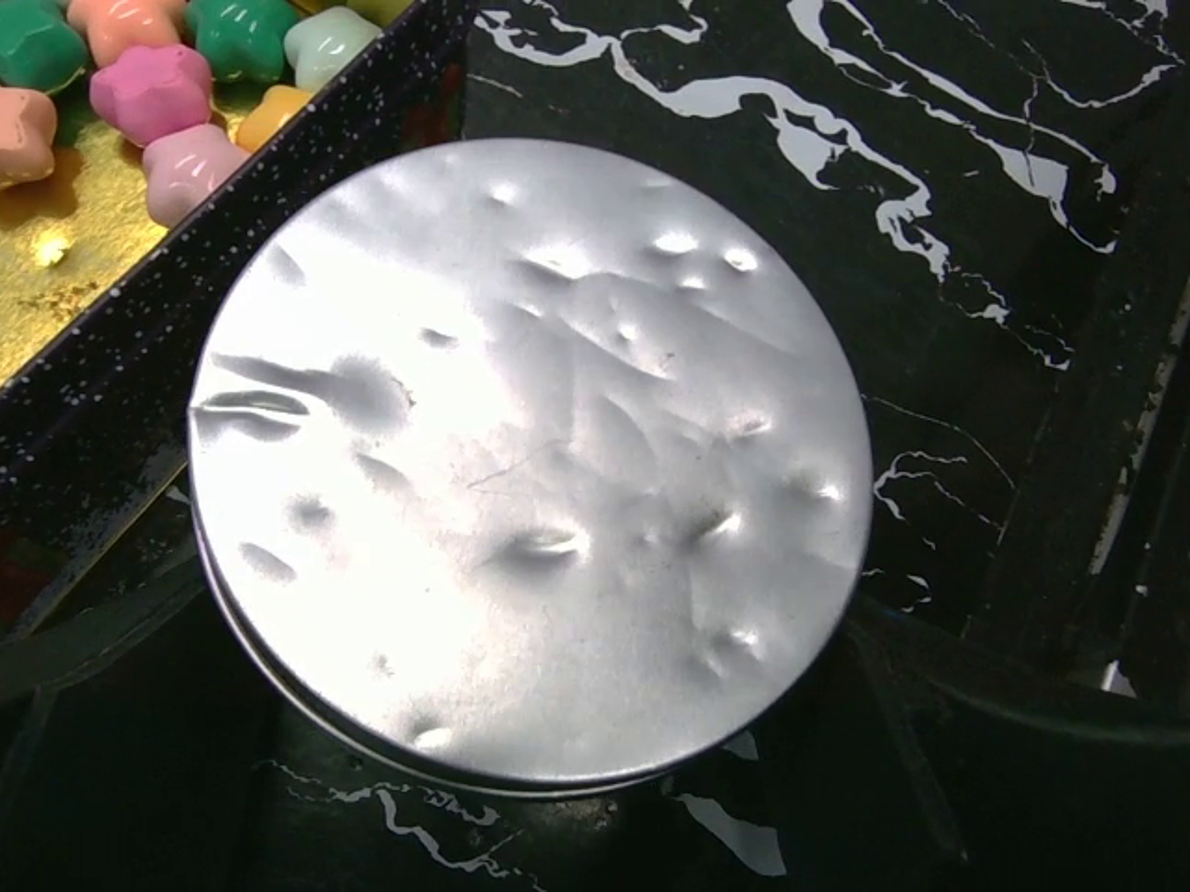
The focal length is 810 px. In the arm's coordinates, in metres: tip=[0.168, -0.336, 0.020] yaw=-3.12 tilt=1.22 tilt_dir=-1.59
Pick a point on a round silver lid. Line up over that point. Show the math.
Round silver lid: pixel (530, 432)
Spot straight below the gripper: (506, 549)
Gap right in the picture ≈ -0.003 m
Gap up in the picture ≈ 0.000 m
Picture right, in the arm's axes = (cos(yaw), sin(yaw)) = (cos(-3.12), sin(-3.12)) = (-1.000, -0.022)
Picture up, in the arm's axes = (-sin(yaw), cos(yaw)) = (0.022, -1.000)
Move = gap right × picture right + gap up × picture up = -0.003 × (-1.000, -0.022) + 0.000 × (0.022, -1.000) = (0.003, 0.000) m
Goal = tip + move = (0.168, -0.336) + (0.003, 0.000) = (0.171, -0.336) m
Distance to move = √(0.003² + 0.000²) = 0.003 m
Lined up before moving (within 0.02 m)? 0.003 < 0.02, so yes
